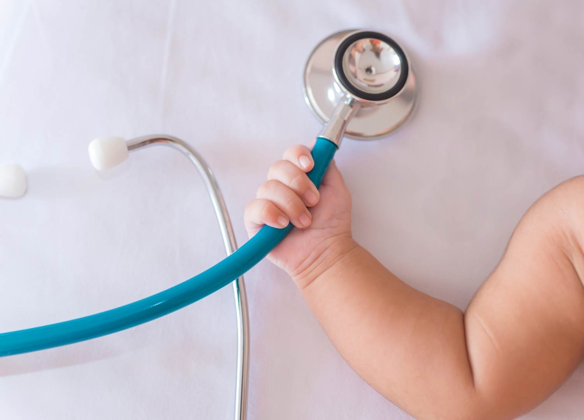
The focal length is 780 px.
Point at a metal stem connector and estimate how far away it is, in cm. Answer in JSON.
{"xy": [340, 120], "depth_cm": 29.9}
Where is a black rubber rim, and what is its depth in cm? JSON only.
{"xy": [359, 91], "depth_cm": 30.5}
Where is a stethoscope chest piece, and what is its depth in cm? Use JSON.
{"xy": [361, 81], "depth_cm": 31.0}
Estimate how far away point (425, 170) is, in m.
0.324
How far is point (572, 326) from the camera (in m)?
0.282
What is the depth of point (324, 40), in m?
0.333
